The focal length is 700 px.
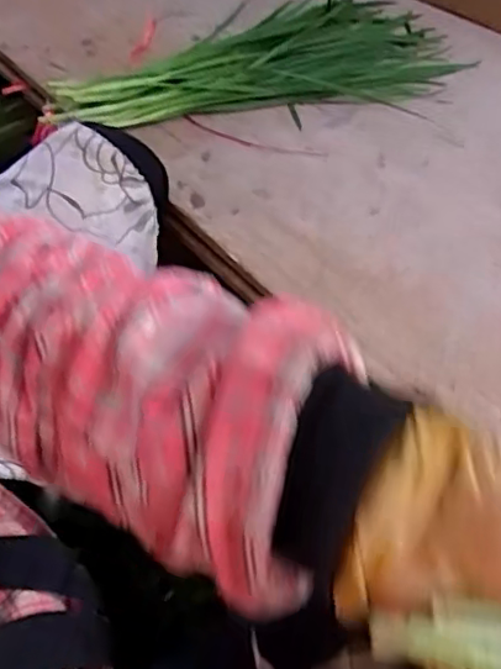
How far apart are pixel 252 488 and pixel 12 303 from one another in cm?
12.1

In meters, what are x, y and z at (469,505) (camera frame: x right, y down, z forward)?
(0.062, 0.048, 0.199)

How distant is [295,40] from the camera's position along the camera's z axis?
0.705 meters

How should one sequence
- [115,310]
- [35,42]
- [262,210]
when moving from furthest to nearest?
[35,42], [262,210], [115,310]

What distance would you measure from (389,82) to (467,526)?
0.621 metres

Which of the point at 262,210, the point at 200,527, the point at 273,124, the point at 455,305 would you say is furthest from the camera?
the point at 273,124

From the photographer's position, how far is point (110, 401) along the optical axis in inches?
10.15

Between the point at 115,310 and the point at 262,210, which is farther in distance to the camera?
the point at 262,210

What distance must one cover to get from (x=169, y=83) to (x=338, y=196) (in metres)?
0.193

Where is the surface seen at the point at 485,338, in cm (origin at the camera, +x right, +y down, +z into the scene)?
(17.6, 0.3, 52.2)

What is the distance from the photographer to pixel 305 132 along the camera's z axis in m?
0.681

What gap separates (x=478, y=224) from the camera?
57.5 centimetres

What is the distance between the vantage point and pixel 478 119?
687mm

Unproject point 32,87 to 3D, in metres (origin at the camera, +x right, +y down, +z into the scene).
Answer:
(-0.221, -0.252, 0.705)

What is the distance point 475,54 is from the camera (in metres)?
0.765

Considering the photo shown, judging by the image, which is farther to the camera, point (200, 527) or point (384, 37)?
point (384, 37)

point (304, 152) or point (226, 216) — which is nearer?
point (226, 216)

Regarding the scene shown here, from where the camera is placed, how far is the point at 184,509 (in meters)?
0.243

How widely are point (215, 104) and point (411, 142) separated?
19.1cm

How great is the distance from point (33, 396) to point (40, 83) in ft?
1.709

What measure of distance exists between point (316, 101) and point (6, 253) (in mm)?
481

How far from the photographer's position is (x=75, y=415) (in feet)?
0.864

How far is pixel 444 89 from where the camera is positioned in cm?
71.2
